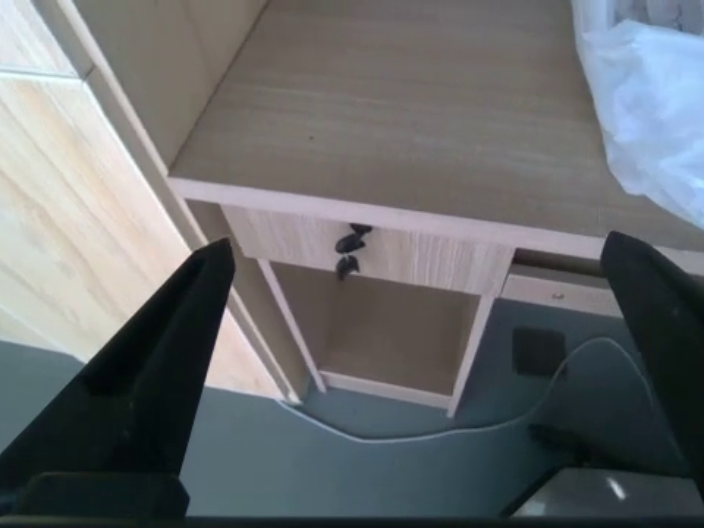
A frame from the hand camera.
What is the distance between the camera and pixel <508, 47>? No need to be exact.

I'd estimate 20 inches.

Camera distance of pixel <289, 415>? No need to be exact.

Approximately 41 inches.

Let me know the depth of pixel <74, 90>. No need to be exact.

The depth is 14 inches.

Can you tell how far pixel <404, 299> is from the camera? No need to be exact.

Looks like 40 inches.

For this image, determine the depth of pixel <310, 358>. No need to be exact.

Depth: 35 inches.

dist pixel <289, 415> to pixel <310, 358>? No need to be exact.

My estimate is 9 inches.

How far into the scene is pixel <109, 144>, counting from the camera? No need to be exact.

Approximately 16 inches.

